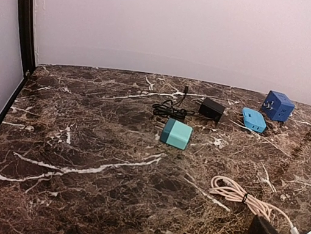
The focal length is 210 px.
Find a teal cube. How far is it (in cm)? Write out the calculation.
Position in the image: (177, 134)
Edge pixels: (162, 128), (189, 139)
Apparent size = sqrt((189 - 162)**2 + (139 - 128)**2) = 29 px
Actual size ~ 4.5 cm
Distance = focal length * actual size / apparent size = 210 * 4.5 / 29 = 32.6 cm
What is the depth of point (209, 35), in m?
0.508
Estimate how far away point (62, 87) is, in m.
0.415
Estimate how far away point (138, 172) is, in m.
0.295
